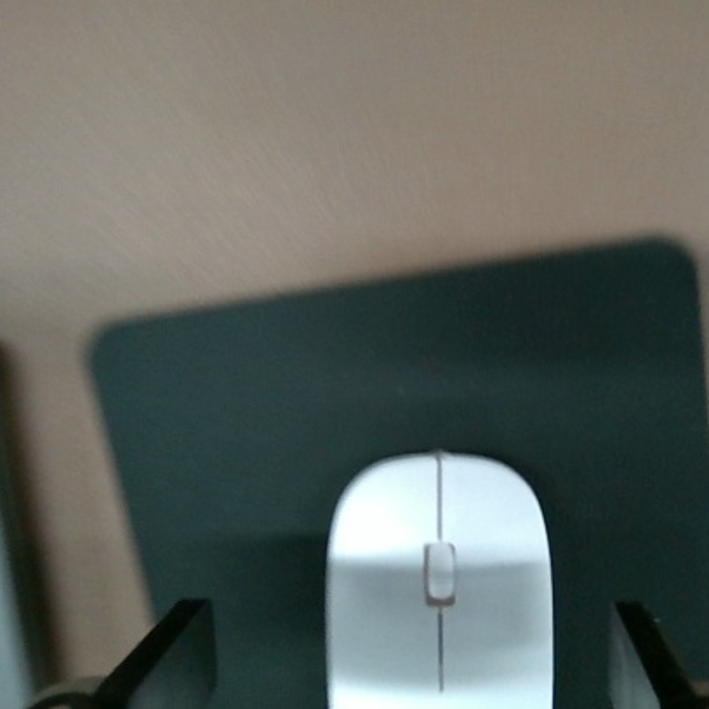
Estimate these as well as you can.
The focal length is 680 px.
L/R offset to the white mouse	0.7 centimetres to the right
tool tip to the white mouse along axis	0.6 centimetres
gripper line to the white mouse, vertical (wrist cam)	0.7 centimetres up
